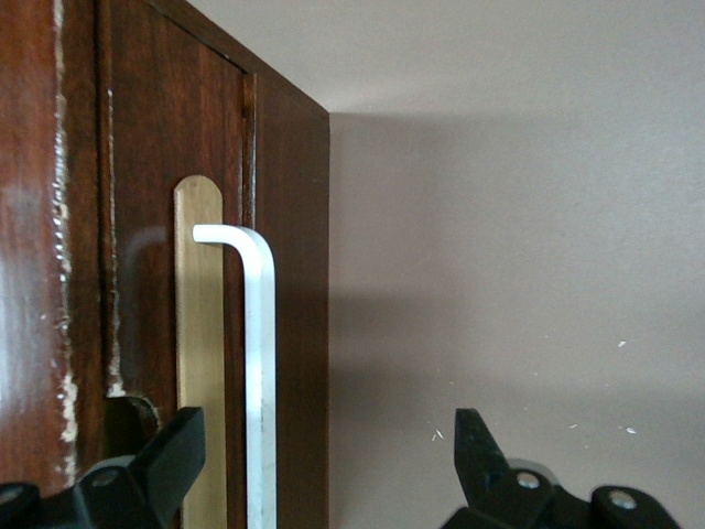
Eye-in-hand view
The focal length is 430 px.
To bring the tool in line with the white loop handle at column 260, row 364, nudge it left.
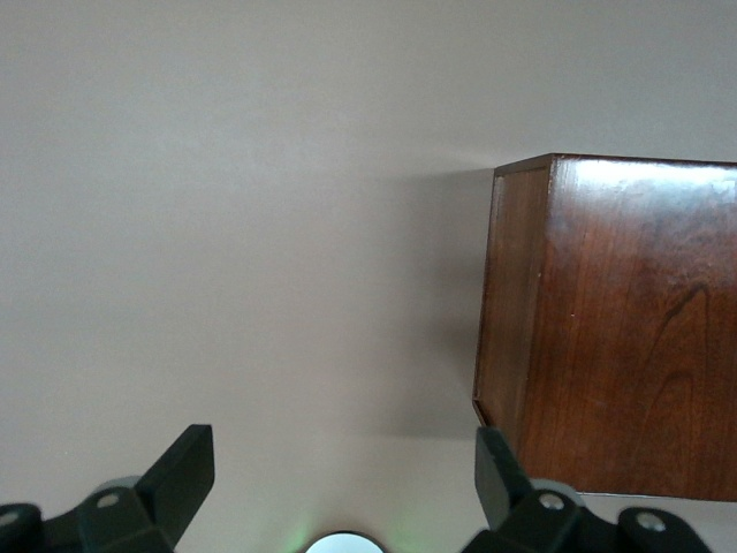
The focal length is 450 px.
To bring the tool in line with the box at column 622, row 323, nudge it right.
